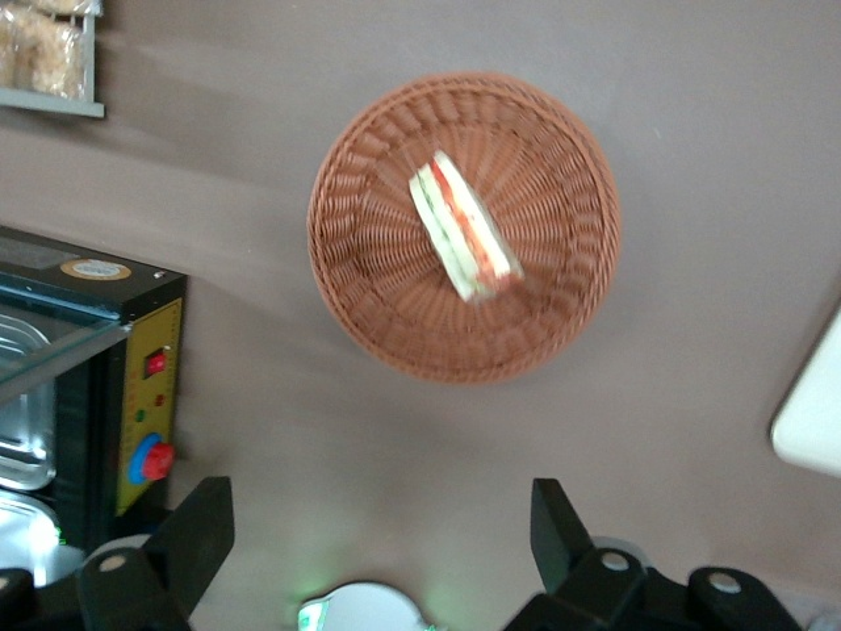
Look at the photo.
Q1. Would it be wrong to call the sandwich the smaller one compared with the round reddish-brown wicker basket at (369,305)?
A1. No

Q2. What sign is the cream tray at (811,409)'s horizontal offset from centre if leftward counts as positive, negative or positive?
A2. Negative

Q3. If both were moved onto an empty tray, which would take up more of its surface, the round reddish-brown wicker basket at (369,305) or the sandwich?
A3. The round reddish-brown wicker basket

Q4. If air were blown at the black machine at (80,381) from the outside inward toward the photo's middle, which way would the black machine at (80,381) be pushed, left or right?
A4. Right

